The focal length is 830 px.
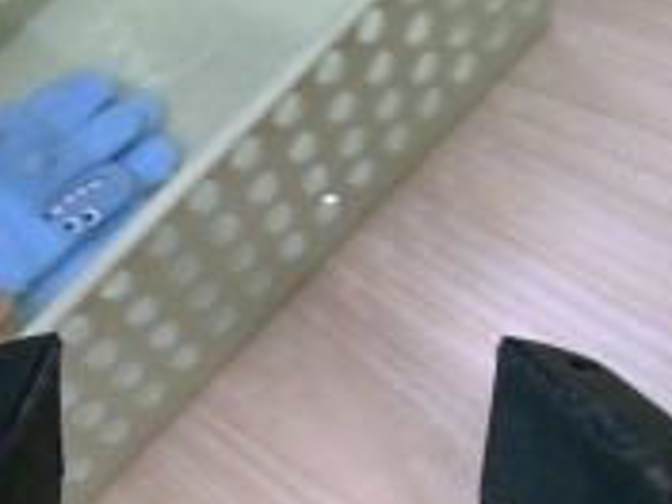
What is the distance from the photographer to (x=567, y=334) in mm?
240

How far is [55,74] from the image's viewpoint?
341 millimetres

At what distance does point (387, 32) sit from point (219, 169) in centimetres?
5.8

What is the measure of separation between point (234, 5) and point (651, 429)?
284 mm

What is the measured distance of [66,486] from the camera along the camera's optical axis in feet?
0.740

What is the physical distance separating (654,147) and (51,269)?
0.188 metres

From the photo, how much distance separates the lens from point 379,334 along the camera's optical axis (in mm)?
251

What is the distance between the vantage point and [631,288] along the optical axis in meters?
0.242

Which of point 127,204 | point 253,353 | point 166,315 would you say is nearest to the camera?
point 166,315

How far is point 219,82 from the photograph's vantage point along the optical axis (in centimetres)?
31.6

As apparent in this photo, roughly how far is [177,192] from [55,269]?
0.337 feet

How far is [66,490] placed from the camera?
0.742 feet

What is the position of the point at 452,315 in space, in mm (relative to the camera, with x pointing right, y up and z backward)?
(33, -19, -249)

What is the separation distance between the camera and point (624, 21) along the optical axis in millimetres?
288

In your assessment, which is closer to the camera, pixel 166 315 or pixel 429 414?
pixel 166 315

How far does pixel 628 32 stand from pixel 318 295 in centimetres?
12.7

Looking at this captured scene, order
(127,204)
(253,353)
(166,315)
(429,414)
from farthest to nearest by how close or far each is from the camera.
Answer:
(127,204) → (253,353) → (429,414) → (166,315)

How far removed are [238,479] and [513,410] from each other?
153 mm

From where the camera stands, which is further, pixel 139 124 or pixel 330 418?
pixel 139 124

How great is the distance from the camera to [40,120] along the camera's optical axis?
302 mm

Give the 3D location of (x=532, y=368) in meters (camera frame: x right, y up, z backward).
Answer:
(0.022, -0.013, -0.098)

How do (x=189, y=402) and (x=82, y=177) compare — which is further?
(x=82, y=177)

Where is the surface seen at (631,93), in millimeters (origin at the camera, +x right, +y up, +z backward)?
(87, 47, -274)
